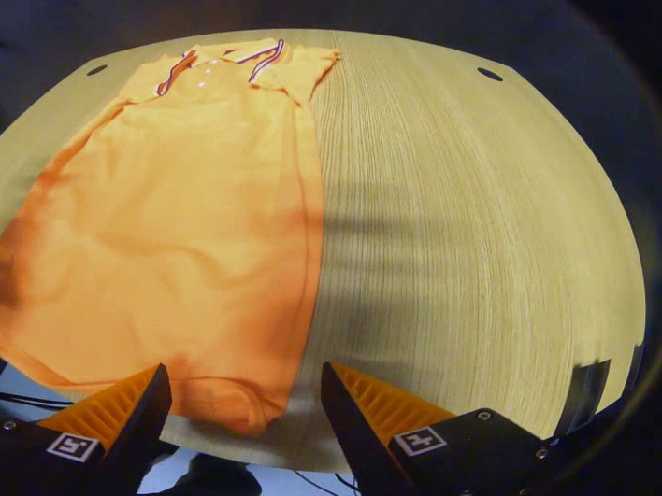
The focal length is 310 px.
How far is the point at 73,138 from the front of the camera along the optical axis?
0.234 meters

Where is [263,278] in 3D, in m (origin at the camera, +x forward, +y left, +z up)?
(0.181, 0.041, -0.022)

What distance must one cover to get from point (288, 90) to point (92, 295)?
30.9 centimetres

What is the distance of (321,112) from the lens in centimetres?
28.7

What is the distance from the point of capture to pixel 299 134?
26.0 centimetres

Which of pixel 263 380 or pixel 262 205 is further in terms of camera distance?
pixel 262 205

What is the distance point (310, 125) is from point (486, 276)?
21.4 centimetres

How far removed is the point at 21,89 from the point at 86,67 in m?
0.242

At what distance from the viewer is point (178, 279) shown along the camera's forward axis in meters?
0.173

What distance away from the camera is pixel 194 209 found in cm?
20.5

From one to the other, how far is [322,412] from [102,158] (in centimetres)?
32.3

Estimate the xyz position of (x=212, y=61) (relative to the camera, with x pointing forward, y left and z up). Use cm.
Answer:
(35.5, 15.5, 33.4)

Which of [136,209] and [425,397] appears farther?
[136,209]

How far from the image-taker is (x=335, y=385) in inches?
5.05

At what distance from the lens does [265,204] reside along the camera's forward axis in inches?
8.39

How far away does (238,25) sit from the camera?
0.471 meters

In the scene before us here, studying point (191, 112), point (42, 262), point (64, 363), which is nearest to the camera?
point (64, 363)

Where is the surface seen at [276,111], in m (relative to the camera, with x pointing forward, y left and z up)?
(0.279, 0.047, 0.161)

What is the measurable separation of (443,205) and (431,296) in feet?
0.285

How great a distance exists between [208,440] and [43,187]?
12.49 inches

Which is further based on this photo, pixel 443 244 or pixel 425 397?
pixel 443 244

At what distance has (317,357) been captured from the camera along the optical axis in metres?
0.164

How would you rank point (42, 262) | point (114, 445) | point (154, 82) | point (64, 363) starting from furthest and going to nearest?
point (154, 82) > point (42, 262) > point (64, 363) > point (114, 445)
